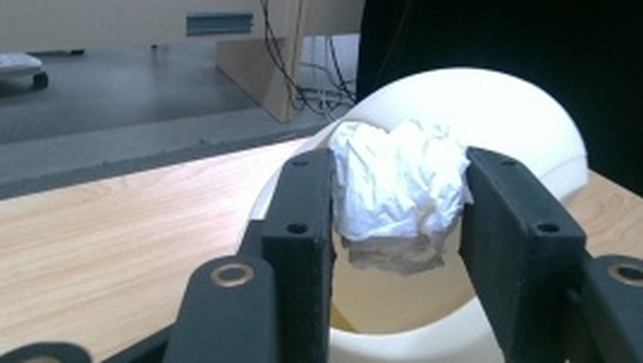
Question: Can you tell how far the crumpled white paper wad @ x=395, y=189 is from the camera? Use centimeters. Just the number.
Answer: 9.4

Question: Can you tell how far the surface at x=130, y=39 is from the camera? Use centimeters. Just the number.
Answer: 149.0

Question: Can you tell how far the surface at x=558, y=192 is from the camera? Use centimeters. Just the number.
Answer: 16.6

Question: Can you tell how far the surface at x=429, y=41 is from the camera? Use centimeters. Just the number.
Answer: 153.1

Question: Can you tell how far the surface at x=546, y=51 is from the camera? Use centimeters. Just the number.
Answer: 117.3

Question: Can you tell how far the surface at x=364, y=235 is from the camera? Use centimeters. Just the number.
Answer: 9.3

